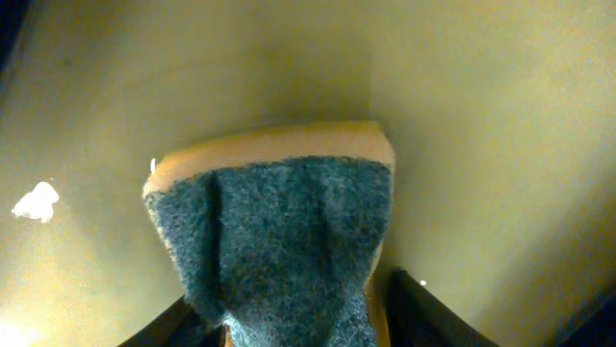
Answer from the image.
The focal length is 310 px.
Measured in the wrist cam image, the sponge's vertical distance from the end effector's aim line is 3 cm up.
